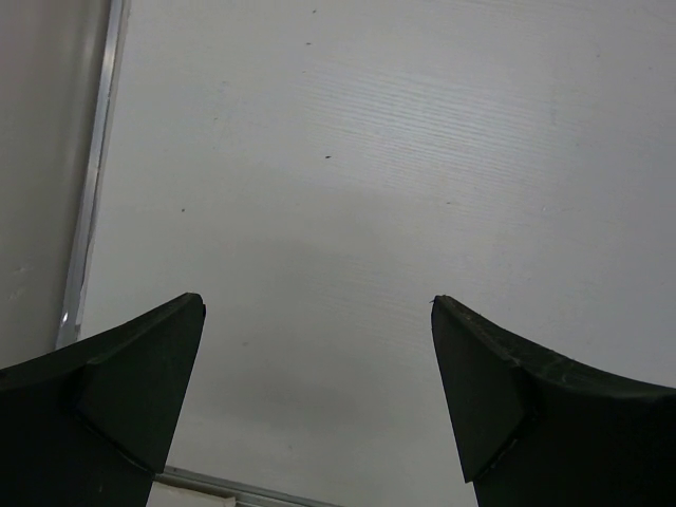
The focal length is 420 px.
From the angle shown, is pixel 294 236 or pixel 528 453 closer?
pixel 528 453

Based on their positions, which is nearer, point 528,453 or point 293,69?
point 528,453

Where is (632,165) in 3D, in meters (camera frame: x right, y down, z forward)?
(0.251, -0.077, 0.341)

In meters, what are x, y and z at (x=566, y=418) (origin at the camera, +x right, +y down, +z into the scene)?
(0.037, 0.025, 0.064)

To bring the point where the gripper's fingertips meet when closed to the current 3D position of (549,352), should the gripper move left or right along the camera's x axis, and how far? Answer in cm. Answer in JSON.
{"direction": "right", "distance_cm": 5.4}

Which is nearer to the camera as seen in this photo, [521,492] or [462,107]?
[521,492]

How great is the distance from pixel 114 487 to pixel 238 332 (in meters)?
0.284

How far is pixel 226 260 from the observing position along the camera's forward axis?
36.8cm

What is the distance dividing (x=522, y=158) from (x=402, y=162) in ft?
0.327

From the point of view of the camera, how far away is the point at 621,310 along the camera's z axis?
353mm

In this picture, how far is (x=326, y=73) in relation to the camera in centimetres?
34.7

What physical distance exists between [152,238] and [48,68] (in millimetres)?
168

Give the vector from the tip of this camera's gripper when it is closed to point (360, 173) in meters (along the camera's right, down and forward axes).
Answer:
(0.032, -0.088, 0.205)

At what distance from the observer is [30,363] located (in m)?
0.086

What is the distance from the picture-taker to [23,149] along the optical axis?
1.128 ft

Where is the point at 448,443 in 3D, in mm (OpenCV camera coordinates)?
(107, 168, 372)

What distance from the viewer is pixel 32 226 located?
364 mm

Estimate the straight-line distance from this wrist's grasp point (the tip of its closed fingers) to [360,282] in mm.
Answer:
216

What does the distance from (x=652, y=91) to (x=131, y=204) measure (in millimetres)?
450

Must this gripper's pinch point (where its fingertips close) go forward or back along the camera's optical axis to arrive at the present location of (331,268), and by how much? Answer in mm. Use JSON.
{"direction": "forward", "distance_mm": 214}

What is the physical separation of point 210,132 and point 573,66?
1.007 feet

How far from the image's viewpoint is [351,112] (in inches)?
13.76

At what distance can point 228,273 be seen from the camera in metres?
0.369

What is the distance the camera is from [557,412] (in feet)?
0.219

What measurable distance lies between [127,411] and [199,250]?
0.929 feet
